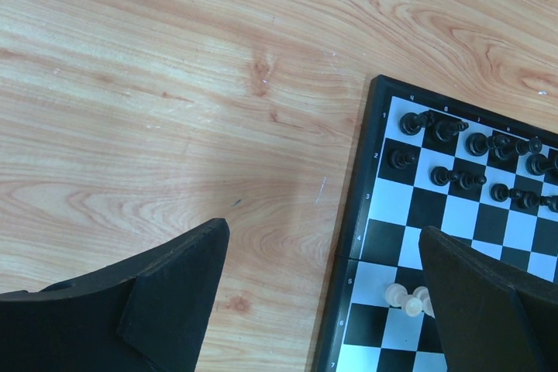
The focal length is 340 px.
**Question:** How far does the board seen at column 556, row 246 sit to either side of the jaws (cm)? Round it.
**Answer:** right by 21

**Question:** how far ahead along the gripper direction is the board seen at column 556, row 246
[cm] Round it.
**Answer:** 8

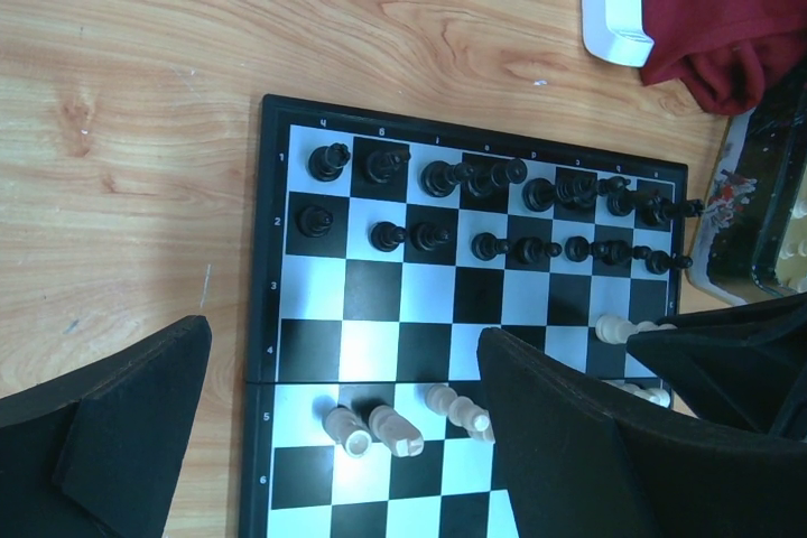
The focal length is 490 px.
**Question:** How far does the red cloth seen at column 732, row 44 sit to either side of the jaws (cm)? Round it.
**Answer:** right by 23

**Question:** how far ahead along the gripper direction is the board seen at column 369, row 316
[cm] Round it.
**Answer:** 6

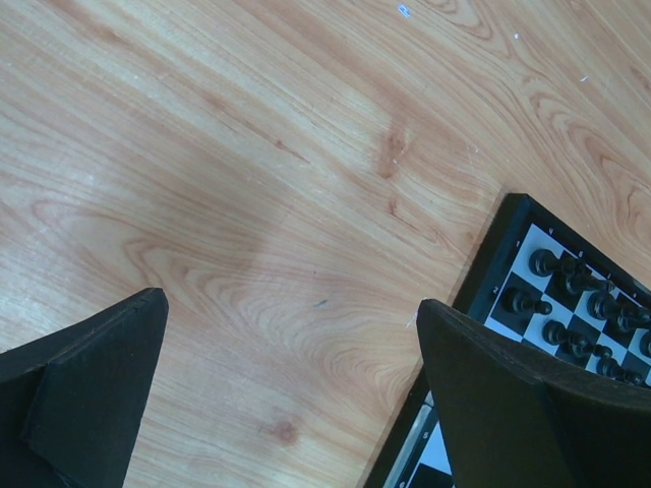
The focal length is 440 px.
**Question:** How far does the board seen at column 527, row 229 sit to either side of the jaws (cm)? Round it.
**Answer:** right by 14

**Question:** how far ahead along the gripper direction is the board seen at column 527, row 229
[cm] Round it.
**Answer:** 10

